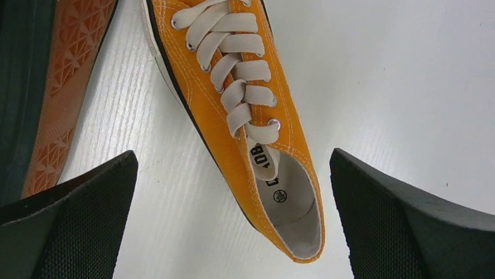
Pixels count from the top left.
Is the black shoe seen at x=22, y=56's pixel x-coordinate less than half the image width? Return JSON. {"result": "yes"}
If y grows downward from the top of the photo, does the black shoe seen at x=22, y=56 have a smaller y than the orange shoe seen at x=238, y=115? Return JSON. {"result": "yes"}
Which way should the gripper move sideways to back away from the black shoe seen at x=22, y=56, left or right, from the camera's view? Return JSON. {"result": "right"}
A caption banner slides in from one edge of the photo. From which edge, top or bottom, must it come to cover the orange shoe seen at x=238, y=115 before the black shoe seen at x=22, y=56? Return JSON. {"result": "bottom"}
